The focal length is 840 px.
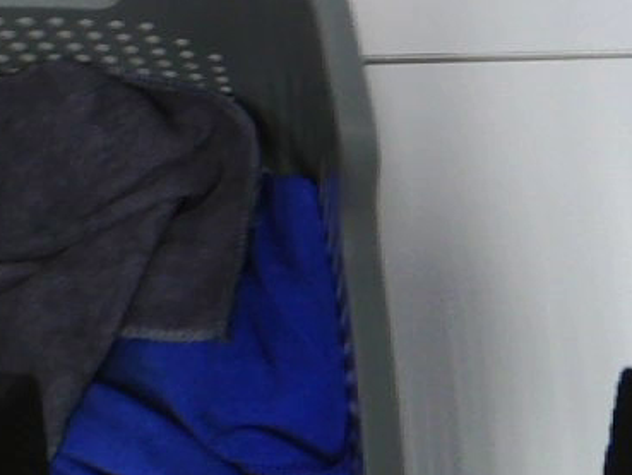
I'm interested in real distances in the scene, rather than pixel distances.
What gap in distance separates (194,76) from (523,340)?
19.3 centimetres

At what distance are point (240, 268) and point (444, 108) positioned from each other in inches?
5.55

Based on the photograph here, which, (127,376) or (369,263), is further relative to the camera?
(127,376)

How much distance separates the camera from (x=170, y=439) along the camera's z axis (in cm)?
33.6

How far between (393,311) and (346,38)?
0.187 metres

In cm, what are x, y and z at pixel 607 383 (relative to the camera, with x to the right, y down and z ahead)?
(13.4, 6.7, 39.2)

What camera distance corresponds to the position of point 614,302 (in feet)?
1.306

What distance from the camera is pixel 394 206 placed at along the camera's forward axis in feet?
1.342

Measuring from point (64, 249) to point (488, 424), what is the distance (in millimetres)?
203

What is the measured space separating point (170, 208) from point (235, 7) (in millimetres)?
87

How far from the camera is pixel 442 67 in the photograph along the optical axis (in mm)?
420

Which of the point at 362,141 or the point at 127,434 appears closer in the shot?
the point at 362,141

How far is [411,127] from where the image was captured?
1.365ft

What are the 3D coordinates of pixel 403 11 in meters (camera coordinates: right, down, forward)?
(0.044, -0.115, 0.426)

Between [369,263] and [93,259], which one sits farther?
[93,259]

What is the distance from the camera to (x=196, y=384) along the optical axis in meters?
0.341

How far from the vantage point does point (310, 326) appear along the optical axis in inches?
13.08

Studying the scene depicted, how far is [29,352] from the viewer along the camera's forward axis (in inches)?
12.81

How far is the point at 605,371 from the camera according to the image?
393 mm

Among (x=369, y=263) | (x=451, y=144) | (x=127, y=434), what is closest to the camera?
(x=369, y=263)

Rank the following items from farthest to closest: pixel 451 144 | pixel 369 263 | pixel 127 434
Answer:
1. pixel 451 144
2. pixel 127 434
3. pixel 369 263

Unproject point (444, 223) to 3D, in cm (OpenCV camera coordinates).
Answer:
(6.2, -0.7, 40.7)
